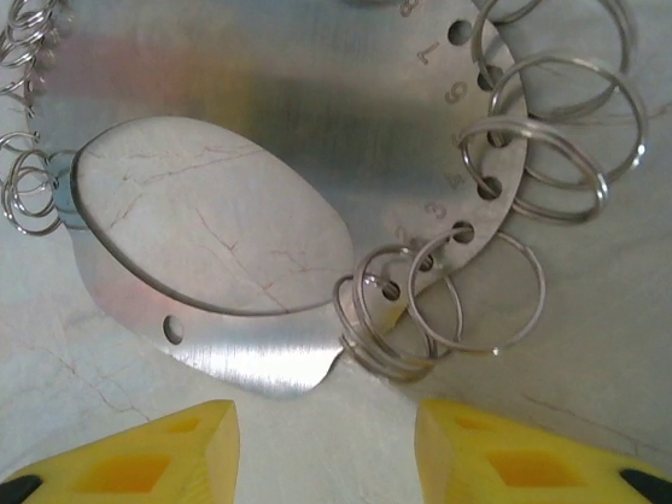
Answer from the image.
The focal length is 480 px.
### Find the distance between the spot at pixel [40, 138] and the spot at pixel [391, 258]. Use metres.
Around 0.147 metres.

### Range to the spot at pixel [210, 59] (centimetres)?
Roughly 11.7 centimetres.

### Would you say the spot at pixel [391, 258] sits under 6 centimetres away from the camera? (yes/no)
no

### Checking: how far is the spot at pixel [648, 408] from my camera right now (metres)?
About 0.076 metres from the camera.

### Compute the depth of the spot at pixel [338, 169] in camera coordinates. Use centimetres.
10.1 centimetres or so.

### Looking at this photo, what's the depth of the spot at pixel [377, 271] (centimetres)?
That's 9.9 centimetres.

